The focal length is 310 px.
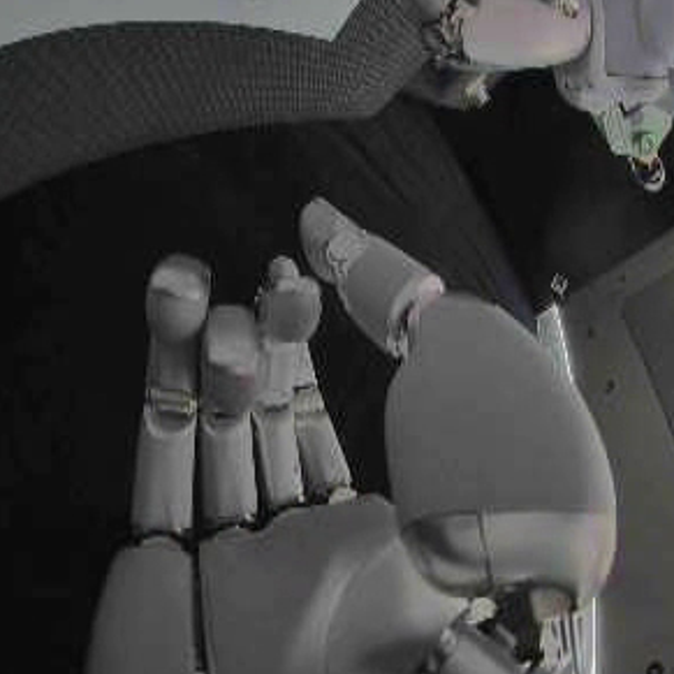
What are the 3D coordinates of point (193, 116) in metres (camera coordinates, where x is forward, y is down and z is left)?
(0.236, -0.156, 0.132)

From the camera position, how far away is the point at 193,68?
189 millimetres

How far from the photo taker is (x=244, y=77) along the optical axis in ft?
0.80

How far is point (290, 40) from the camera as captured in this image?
24.1 cm

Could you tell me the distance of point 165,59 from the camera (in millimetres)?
162

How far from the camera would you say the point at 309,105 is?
1.259ft

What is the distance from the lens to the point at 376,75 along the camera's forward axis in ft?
1.49

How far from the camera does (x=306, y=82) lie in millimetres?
328

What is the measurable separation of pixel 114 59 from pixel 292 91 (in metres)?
0.23

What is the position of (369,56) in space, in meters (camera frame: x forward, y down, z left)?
(0.375, -0.324, -0.042)

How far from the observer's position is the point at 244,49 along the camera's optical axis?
211 mm

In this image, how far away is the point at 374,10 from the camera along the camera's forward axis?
0.28 meters

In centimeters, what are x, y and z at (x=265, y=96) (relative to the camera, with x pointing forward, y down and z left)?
(29.4, -20.8, 8.1)
